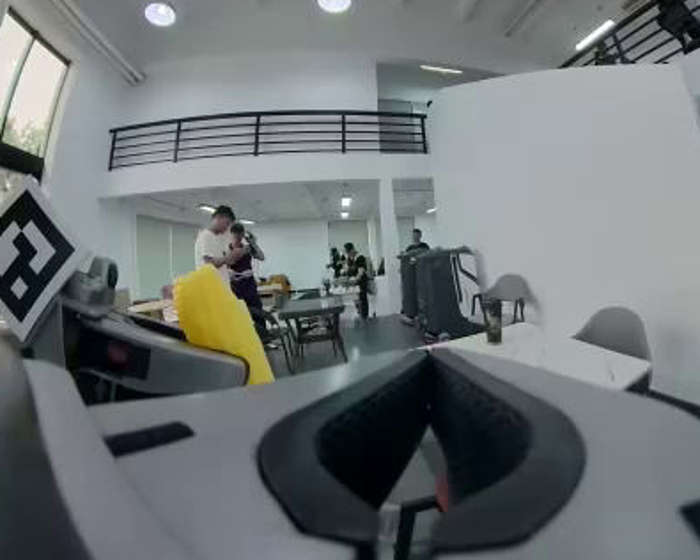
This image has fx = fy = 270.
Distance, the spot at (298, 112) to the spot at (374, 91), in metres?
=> 1.540 m.
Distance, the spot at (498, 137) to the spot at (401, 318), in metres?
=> 2.928 m.
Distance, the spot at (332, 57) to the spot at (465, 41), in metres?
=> 3.035 m.
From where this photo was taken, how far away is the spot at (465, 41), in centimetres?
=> 407.1 cm.
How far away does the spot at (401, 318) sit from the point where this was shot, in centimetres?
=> 416.2 cm.
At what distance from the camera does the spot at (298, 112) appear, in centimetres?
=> 424.9 cm.
